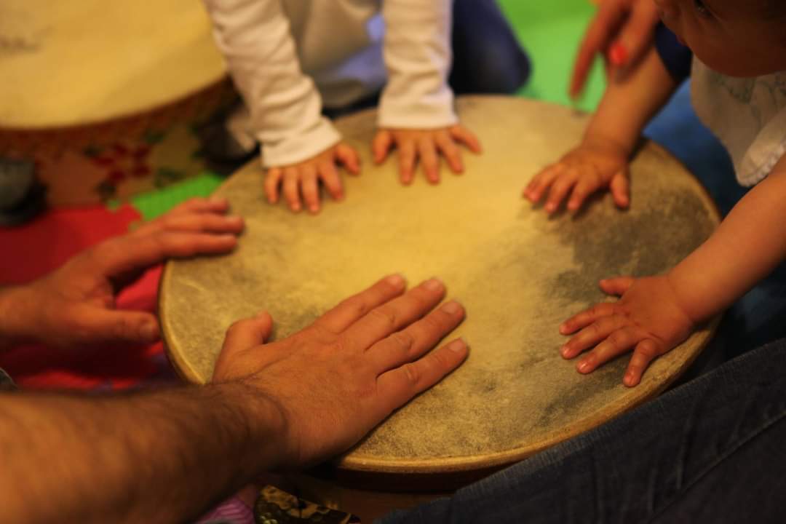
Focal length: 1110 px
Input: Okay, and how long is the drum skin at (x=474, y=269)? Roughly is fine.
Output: about 48 cm
